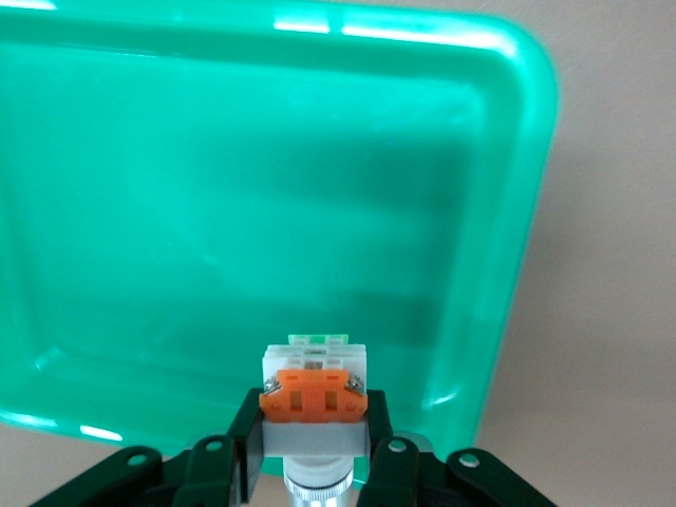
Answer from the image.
Prompt: What is the range offset of point <299, 259> behind the grey button at <315, 473>? Answer in a sentence.
Response: That's about 8.8 cm.

Prompt: What is the range offset of point <5, 195> behind point <544, 121>? Answer in a sentence.
Response: That's about 7.4 cm.

Prompt: What is the range offset of point <91, 204> behind point <533, 85>? Answer in a sentence.
Response: That's about 7.3 cm.

Prompt: Tell me how far into the scene point <203, 144> sits, measured from the camera. Answer in a sentence.
Response: It's about 22.0 cm away.

Prompt: Quick check: how far is point <580, 161> from the grey button at <315, 473>? Tell me briefly.
Response: Somewhere around 18.5 cm.

Prompt: Quick sanity check: point <580, 161> more than 40 cm out from the camera? (yes/no)
Response: no

